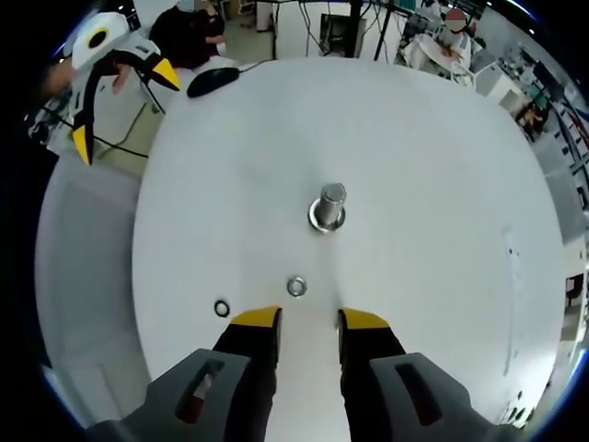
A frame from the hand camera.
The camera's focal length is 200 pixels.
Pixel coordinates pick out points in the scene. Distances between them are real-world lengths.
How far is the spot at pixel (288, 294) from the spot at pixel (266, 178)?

131mm

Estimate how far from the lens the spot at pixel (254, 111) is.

256mm

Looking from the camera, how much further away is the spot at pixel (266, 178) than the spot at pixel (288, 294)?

38mm

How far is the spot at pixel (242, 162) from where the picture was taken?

228mm

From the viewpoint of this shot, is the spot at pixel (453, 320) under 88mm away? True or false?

false

